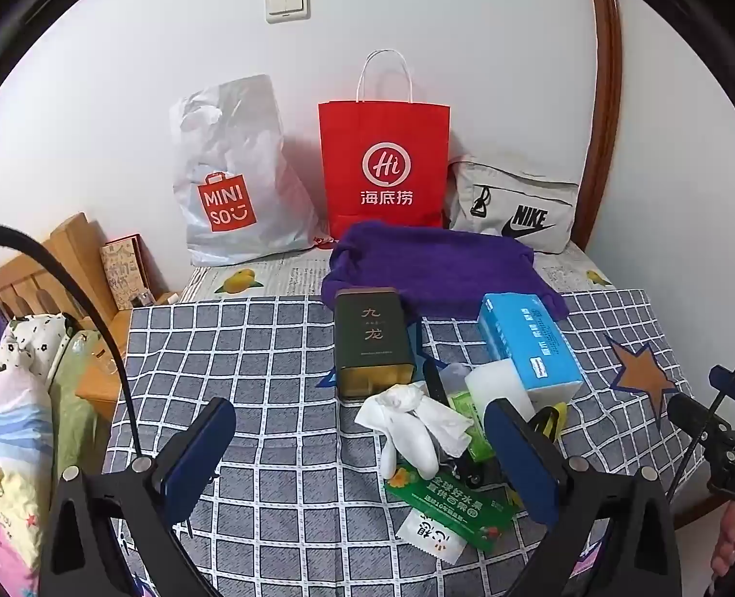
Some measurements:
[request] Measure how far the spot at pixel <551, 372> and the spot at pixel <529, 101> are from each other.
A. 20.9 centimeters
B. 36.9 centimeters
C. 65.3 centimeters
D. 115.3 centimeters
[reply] C
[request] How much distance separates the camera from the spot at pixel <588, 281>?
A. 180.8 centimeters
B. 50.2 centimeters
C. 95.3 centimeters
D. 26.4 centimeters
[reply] B
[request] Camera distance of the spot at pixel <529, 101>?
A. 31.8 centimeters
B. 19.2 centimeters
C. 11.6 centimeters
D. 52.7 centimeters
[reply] D
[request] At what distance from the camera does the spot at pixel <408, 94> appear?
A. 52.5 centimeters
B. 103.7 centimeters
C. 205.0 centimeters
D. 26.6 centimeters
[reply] A
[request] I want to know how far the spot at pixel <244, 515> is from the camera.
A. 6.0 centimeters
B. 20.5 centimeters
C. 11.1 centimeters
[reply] B
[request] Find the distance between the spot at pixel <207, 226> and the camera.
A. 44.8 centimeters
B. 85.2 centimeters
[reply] A
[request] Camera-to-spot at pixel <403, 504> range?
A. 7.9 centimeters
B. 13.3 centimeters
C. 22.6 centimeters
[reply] C
